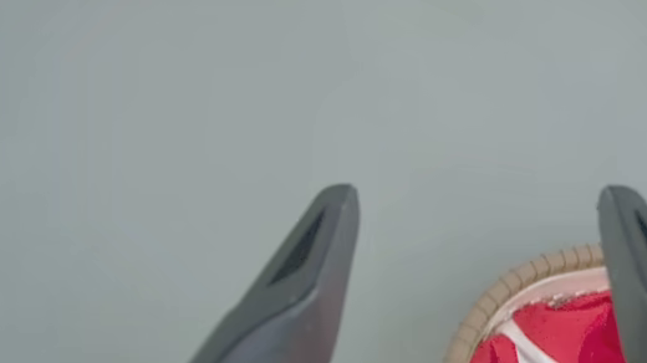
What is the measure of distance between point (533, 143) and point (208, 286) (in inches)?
9.16

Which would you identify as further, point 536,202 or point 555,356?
point 536,202

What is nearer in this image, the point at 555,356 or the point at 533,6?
the point at 555,356

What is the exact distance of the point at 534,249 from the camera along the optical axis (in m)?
0.387

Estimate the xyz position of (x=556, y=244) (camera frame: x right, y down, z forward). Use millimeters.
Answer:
(153, 42, 387)

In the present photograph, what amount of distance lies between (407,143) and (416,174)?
0.024 meters

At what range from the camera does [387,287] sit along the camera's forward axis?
386mm

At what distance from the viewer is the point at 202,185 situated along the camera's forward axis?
42.0 cm

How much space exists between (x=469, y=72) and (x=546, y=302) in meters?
0.208

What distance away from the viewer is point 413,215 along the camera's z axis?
402 mm

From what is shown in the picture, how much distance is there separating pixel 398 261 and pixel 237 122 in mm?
145

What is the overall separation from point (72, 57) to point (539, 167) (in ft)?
1.084

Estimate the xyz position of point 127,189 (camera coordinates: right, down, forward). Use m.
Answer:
(-0.121, 0.005, 0.423)

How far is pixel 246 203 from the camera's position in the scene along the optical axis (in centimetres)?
41.3

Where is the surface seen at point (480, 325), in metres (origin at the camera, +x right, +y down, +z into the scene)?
(0.063, 0.058, 0.241)

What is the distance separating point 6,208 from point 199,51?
0.512ft

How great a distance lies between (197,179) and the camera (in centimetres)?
42.1

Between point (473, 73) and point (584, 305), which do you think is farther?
point (473, 73)

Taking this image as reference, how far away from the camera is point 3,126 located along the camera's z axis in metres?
0.445

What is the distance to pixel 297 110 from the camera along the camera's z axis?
1.430 ft

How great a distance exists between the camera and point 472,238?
1.289ft
